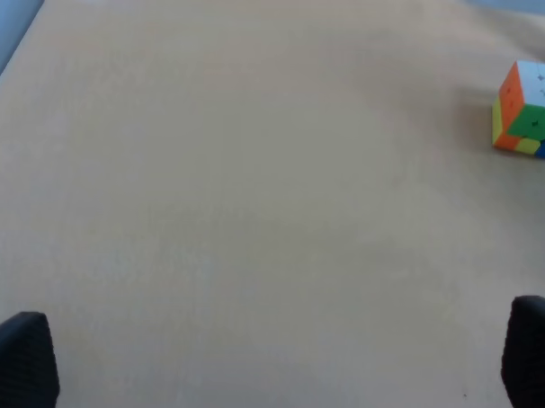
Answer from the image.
- Determine the axial distance between the fingertips and the multicoloured puzzle cube located at 522,119. I need it in cm. Roughly is fine. Return JSON.
- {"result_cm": 35}
- Looking at the image, how far left or right of the fingertips is the multicoloured puzzle cube located at 522,119? I need it in cm. Roughly is fine. Return JSON. Positive means right.
- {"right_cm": 21}
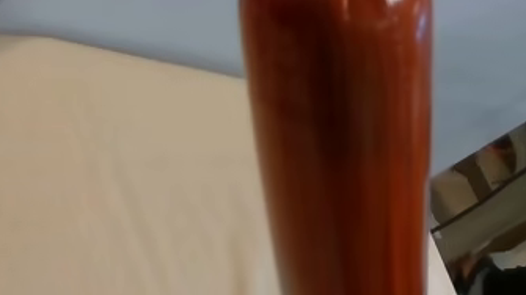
- Looking at the image, how far left or right of the fingertips is the stick? I need it in cm. Roughly is fine. Return JSON. Use signs: + is right.
- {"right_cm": 1}
